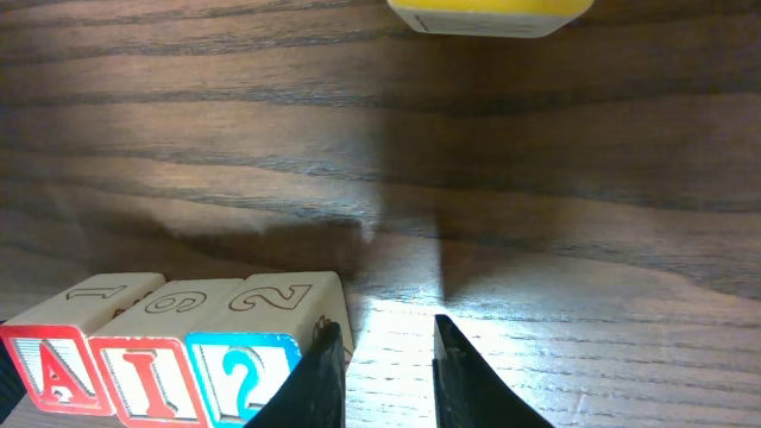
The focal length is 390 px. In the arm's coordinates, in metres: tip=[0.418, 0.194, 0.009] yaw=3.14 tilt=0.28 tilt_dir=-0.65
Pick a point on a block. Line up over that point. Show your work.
Block: pixel (246, 346)
Spot straight below the gripper: (389, 319)
Gap right in the picture ≈ -0.028 m
Gap up in the picture ≈ 0.006 m (as if seen from straight overhead; perspective puts the point's pixel below the landing spot)
Picture right, in the arm's axes = (cos(yaw), sin(yaw)) = (cos(3.14), sin(3.14)) = (-1.000, 0.002)
Picture up, in the arm's axes = (-sin(yaw), cos(yaw)) = (-0.002, -1.000)
Move = gap right * picture right + gap up * picture up = -0.028 * (-1.000, 0.002) + 0.006 * (-0.002, -1.000) = (0.028, -0.006) m
Goal = tip + move = (0.418, 0.194) + (0.028, -0.006) = (0.446, 0.188) m
Distance to move = sqrt(0.028^2 + (-0.006)^2) = 0.029 m
Lined up before the move (within 0.02 m)? 0.029 >= 0.02, so no
